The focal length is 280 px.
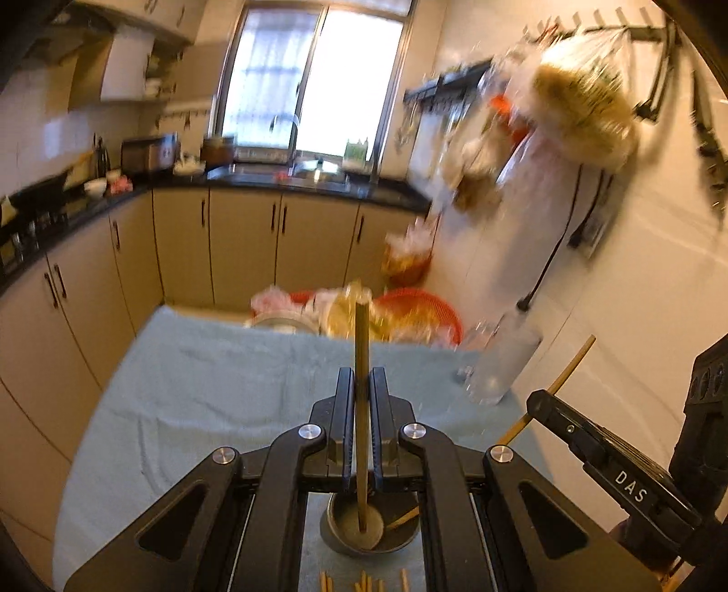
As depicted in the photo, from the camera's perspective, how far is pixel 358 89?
142.3 centimetres

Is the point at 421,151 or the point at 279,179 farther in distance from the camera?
the point at 421,151

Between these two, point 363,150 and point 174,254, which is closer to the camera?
point 174,254

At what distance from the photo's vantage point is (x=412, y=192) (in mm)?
1515

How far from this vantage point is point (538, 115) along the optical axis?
0.34 m

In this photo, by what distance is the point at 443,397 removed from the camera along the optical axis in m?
0.44

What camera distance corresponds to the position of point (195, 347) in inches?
15.84

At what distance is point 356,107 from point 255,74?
2.474ft

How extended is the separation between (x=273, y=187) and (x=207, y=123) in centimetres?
86.9

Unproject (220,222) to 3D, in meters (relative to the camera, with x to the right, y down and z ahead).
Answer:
(-0.694, -0.396, 1.213)

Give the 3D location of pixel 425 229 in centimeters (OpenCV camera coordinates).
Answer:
(25.9, -30.5, 110.5)

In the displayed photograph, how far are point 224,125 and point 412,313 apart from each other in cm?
173.3

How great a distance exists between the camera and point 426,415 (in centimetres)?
40.2

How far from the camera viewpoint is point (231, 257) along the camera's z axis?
4.347ft

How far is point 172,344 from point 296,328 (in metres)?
0.42

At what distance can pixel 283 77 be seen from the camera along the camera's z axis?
1.35 metres

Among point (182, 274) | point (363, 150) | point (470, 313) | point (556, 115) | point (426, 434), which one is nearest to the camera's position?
point (426, 434)

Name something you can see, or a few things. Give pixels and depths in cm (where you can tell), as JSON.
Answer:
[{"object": "dark grey perforated holder", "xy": [337, 542], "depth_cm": 17.3}, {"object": "red basket", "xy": [423, 310], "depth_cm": 90.6}, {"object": "teal cloth", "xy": [205, 392], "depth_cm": 34.1}, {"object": "upright wooden chopstick", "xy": [363, 346]}, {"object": "slanted chopstick", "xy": [571, 364]}]
